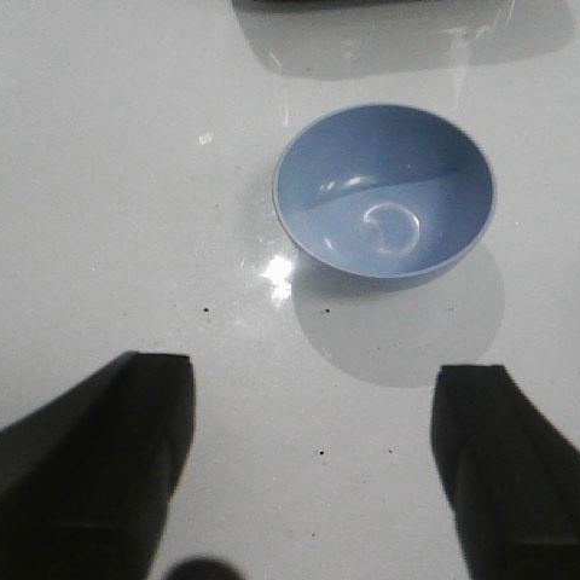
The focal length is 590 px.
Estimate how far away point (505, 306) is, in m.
0.372
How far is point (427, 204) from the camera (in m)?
0.401
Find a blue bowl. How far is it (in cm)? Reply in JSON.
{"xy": [384, 196], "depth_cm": 41.0}
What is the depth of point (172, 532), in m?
0.314
